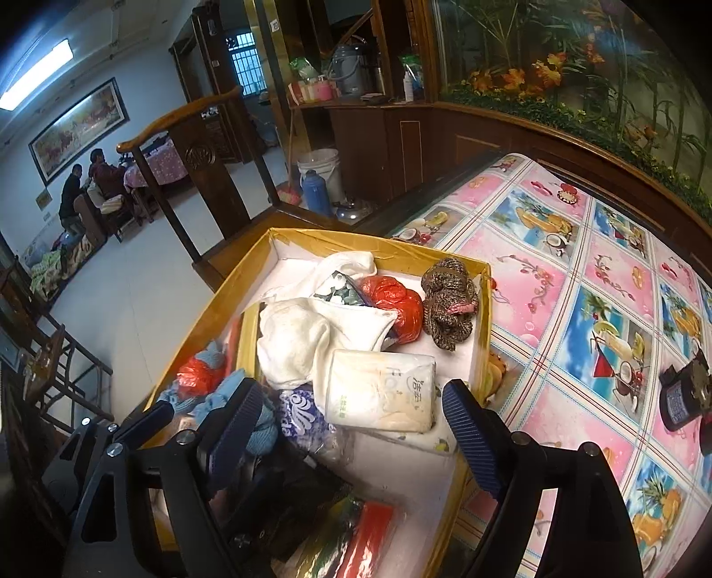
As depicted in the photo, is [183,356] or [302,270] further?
[302,270]

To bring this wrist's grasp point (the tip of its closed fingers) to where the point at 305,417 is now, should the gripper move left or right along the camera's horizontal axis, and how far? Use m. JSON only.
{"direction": "left", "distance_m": 0.032}

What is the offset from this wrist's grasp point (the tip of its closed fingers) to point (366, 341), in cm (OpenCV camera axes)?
(0.9, -1.4, 4.8)

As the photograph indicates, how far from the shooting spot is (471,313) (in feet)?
0.720

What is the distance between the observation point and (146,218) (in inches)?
106.06

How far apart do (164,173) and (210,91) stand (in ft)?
4.469

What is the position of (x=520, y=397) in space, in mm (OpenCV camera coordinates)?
(139, 74, 185)

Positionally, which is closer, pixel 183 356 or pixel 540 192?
pixel 183 356

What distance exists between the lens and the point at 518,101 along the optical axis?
757 millimetres

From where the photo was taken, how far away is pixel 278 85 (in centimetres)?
147.6

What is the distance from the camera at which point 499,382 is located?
7.76 inches

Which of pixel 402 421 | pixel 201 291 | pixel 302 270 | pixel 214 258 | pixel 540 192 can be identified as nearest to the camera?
pixel 402 421

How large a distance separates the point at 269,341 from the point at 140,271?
2.543 m

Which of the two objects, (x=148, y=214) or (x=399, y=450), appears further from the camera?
(x=148, y=214)

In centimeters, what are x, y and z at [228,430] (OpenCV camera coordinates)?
(-4.1, 4.1, 7.8)

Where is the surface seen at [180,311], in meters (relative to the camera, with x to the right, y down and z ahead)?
(-1.069, 0.024, 1.471)

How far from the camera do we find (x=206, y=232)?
203.0 centimetres

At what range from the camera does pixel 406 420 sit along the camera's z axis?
15.0cm

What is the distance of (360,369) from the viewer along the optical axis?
0.164 meters

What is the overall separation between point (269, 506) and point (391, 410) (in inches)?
3.49

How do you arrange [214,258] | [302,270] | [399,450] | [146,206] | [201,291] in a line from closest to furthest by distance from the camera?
[399,450] → [302,270] → [214,258] → [201,291] → [146,206]

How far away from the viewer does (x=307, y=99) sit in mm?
1427

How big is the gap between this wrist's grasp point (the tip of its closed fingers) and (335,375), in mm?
38

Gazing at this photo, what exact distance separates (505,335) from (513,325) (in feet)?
0.049

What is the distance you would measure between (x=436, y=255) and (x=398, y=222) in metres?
0.117

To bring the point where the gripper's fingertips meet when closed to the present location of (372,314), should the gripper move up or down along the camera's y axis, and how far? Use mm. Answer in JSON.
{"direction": "up", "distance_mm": 32}

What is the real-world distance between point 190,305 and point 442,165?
1.667m
